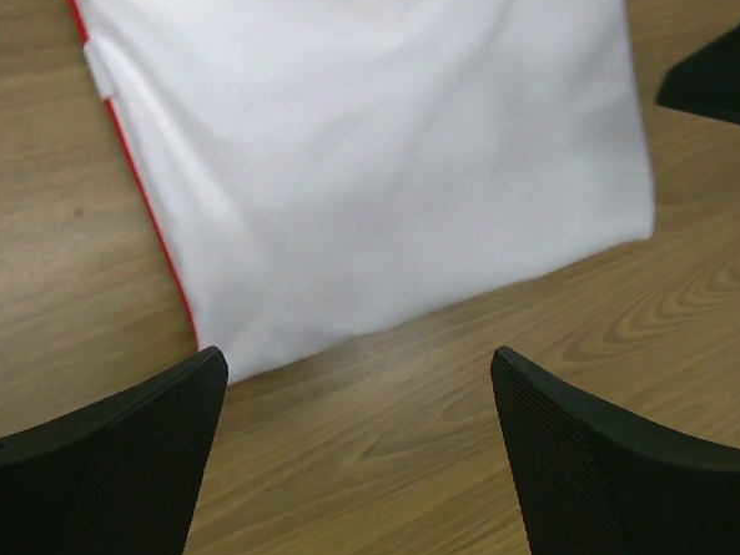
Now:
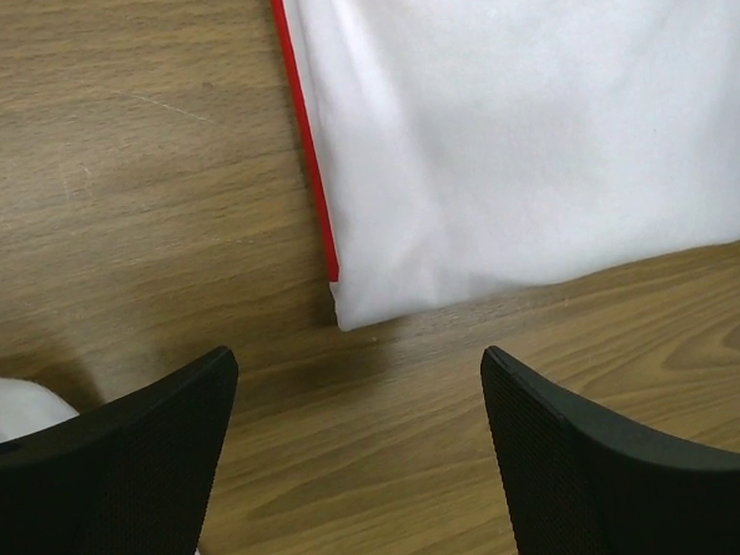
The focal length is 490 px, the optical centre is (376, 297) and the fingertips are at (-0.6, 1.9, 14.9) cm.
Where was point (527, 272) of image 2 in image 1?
[355, 326]
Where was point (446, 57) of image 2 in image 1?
[260, 172]
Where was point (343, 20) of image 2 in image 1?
[176, 155]
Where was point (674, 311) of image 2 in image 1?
[513, 337]
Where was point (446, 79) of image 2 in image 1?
[264, 188]
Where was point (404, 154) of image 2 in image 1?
[242, 247]
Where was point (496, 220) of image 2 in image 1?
[324, 288]
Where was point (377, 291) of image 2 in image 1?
[235, 356]
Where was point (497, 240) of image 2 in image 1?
[327, 304]
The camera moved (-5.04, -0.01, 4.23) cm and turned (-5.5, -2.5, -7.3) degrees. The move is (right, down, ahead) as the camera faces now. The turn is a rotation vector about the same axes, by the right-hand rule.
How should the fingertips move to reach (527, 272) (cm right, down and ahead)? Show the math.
Same point in image 1: (355, 326)
Lens distortion: small
With the camera's turn undone = (355, 326) rotated by (5.5, 2.5, 7.3) degrees = (376, 277)
Parallax in x = 376 - 527 = -151 px
Pixels from centre = 376 - 376 = 0 px
Depth = (focal length * move right - pixels from centre * move ahead) / parallax = (490 * (-5.04) - 0 * 4.23) / (-151) = (-2469.6 - 0) / (-151) = -2469.6 / (-151) = 16.4 cm
Right of the camera = (x - centre x) * depth / focal length = (527 - 376) * 16.4 / 490 = 5.1 cm
Down from the camera = (y - centre y) * depth / focal length = (272 - 297) * 16.4 / 490 = -0.8 cm
From the fingertips = (right, down, depth) - fingertips = (5.1, -0.8, 16.4) - (-0.6, 1.9, 14.9) = (5.7, -2.7, 1.5) cm
Is that point where the fingertips would close? no
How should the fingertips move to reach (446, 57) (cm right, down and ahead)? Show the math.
Same point in image 1: (260, 172)
Lens distortion: small
With the camera's turn undone = (260, 172) rotated by (5.5, 2.5, 7.3) degrees = (299, 109)
Parallax in x = 299 - 446 = -147 px
Pixels from centre = 299 - 376 = -77 px
Depth = (focal length * move right - pixels from centre * move ahead) / parallax = (490 * (-5.04) - (-77) * 4.23) / (-147) = (-2469.6 - (-325.71)) / (-147) = -2143.89 / (-147) = 14.6 cm
Right of the camera = (x - centre x) * depth / focal length = (446 - 376) * 14.6 / 490 = 2.1 cm
Down from the camera = (y - centre y) * depth / focal length = (57 - 297) * 14.6 / 490 = -7.2 cm
From the fingertips = (right, down, depth) - fingertips = (2.1, -7.2, 14.6) - (-0.6, 1.9, 14.9) = (2.7, -9.1, -0.3) cm
Is that point where the fingertips would close? no
